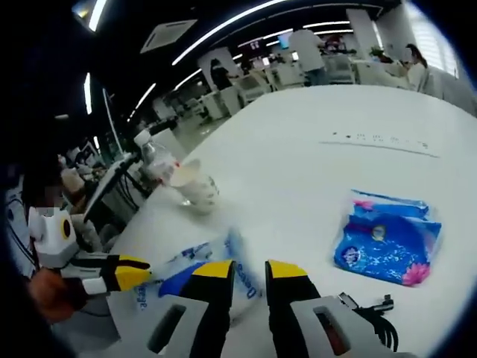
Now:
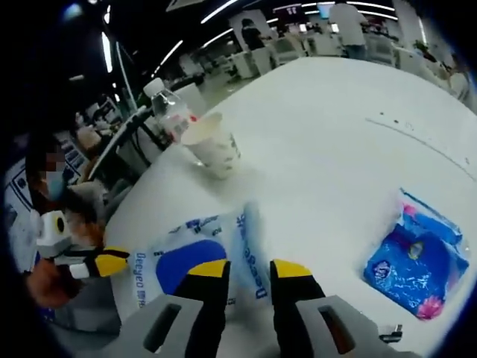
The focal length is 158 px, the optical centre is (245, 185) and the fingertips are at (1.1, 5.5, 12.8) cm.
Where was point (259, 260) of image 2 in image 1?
[248, 270]
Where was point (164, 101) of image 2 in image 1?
[151, 150]
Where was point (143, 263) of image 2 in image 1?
[145, 291]
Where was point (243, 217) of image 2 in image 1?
[228, 239]
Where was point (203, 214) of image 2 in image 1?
[195, 243]
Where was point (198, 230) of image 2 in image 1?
[193, 256]
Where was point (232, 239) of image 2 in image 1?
[222, 258]
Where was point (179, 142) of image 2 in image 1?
[168, 185]
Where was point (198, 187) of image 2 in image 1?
[187, 222]
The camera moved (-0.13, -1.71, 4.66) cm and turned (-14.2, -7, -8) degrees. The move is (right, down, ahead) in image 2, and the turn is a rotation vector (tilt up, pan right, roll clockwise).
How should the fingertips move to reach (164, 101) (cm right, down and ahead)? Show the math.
Same point in image 1: (151, 150)
Lens distortion: too large to triangulate
Estimated depth ≈ 19.3 cm
Right of the camera ≈ -12.4 cm
Down from the camera ≈ -13.0 cm
From the fingertips = (right, down, depth) - fingertips = (-12.4, -13.0, 19.3) - (1.1, 5.5, 12.8) = (-13.5, -18.5, 6.5) cm
Is that point where the fingertips would close? no
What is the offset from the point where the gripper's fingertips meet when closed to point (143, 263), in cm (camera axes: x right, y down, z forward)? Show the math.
Same point in image 1: (145, 291)
Lens distortion: too large to triangulate
Estimated depth ≈ 17.8 cm
Right of the camera ≈ -15.1 cm
Down from the camera ≈ 11.6 cm
From the fingertips = (right, down, depth) - fingertips = (-15.1, 11.6, 17.8) - (1.1, 5.5, 12.8) = (-16.2, 6.1, 5.0) cm
Is that point where the fingertips would close? no
